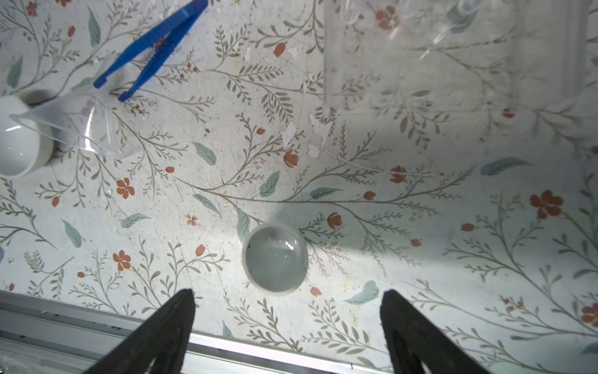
Where would you grab the blue tweezers at pixel (179, 22), its left or right side, to pull it out toward the nearest side edge of the image? Return JSON.

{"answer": "left"}

If the robot grabbed at the view's centre and missed the blue tweezers at pixel (179, 22), which way should the next attempt move, right or left? Return JSON.

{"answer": "left"}

